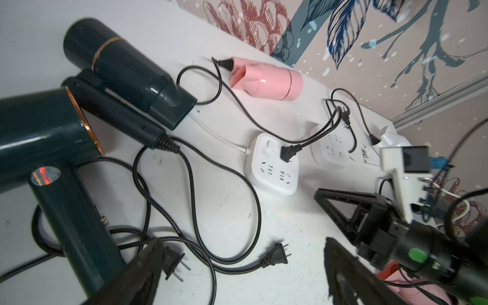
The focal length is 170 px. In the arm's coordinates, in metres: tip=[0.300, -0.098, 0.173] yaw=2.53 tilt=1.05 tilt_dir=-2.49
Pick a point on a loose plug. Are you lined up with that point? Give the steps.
Loose plug: at (173, 261)
Spot straight below the gripper: (185, 248)
Error right in the picture ≈ -0.014 m
Error up in the picture ≈ -0.013 m
Picture right, in the arm's axes = (cos(yaw), sin(yaw)) = (cos(2.53), sin(2.53)) = (-0.819, 0.574)
Picture up, in the arm's axes = (-sin(yaw), cos(yaw)) = (-0.574, -0.819)
Move = error right · picture right + error up · picture up = -0.014 · (-0.819, 0.574) + (-0.013) · (-0.574, -0.819) = (0.019, 0.003) m
Target = tip + move = (0.300, -0.098) + (0.019, 0.003) = (0.319, -0.095) m
Distance to move = √(0.019² + 0.003²) = 0.019 m
Lined up (within 0.02 m)? 0.019 < 0.02, so yes
